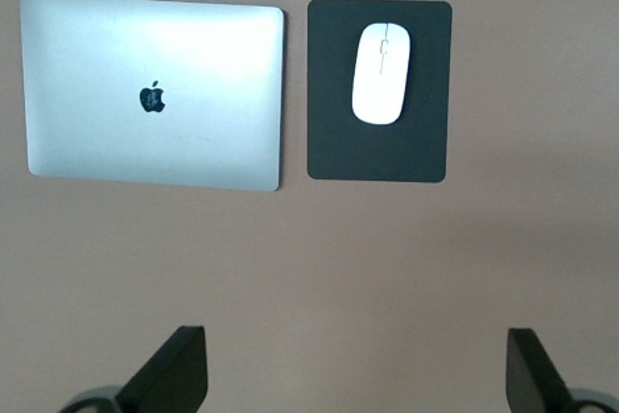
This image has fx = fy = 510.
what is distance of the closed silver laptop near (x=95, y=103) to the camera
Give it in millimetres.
Estimated at 598 mm.

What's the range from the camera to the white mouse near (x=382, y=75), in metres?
0.570 m.

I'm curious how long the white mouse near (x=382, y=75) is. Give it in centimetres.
About 11.1 cm.

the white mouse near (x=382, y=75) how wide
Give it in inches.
Just about 2.3 in.

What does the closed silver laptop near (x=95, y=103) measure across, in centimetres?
21.4 cm wide.

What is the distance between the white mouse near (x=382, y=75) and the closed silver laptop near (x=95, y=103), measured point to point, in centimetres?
roughly 34.0 cm

